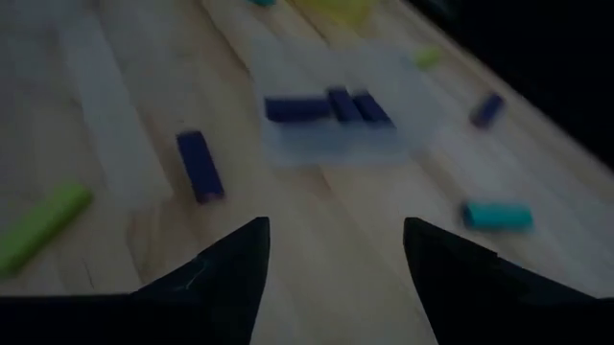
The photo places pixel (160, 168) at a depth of 29.2 centimetres.
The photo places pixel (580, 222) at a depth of 35.8 centimetres.
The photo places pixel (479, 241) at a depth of 31.6 centimetres.
